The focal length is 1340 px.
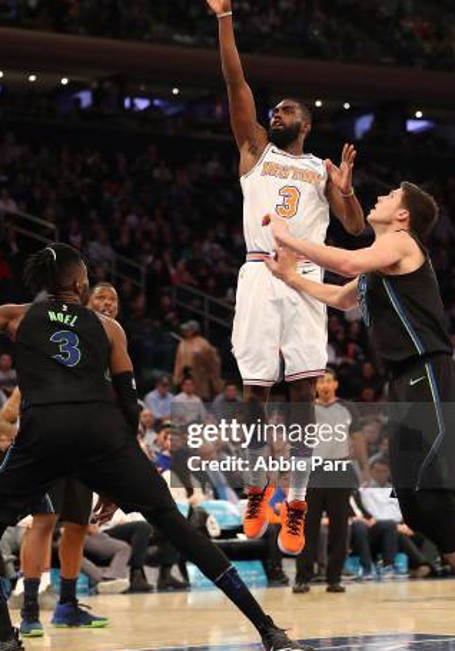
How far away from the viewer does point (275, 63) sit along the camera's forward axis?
27.8 m

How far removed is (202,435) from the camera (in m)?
14.1

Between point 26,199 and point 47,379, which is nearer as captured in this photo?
point 47,379

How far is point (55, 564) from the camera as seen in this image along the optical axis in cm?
1283

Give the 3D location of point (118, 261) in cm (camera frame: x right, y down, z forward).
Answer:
(-185, -109, 2270)

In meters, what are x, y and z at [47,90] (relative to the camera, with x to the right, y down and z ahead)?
(-4.10, -5.35, 30.50)

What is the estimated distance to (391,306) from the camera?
679cm

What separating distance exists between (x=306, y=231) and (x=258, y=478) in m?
1.45

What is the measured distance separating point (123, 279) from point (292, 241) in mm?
15977

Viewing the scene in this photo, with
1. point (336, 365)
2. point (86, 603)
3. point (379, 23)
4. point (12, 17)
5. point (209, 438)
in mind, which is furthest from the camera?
point (379, 23)

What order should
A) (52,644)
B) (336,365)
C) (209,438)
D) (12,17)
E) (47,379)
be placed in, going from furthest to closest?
(12,17), (336,365), (209,438), (52,644), (47,379)

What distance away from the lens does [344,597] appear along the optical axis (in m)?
12.1

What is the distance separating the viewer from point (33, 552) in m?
9.48

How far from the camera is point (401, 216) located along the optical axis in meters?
6.97

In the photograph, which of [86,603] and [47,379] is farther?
[86,603]

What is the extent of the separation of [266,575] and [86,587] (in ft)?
6.78

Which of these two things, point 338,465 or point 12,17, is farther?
point 12,17

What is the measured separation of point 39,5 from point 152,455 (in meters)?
14.5

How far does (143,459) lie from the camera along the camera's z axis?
6619 millimetres

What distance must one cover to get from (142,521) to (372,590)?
230cm

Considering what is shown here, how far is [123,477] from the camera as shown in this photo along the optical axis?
651cm

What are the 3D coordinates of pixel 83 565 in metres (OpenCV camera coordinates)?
(-1.34, 2.23, 12.51)

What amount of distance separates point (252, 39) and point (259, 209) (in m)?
20.5
